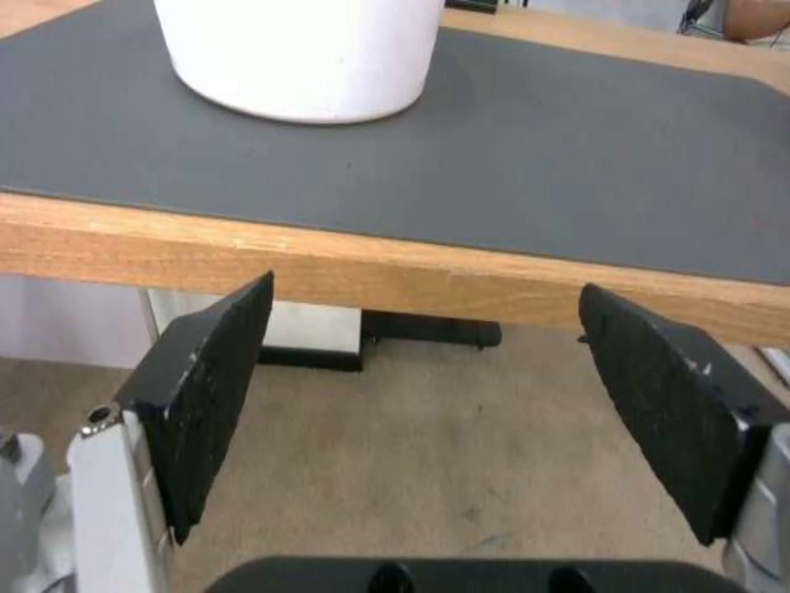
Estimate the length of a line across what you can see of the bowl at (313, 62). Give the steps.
True size ≈ 16.7 cm
Edges: (171, 62), (429, 62)
Size in pixels = 429 - 171 = 258 px
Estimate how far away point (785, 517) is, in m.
0.07
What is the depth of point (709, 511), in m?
0.08
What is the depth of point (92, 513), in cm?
6.3
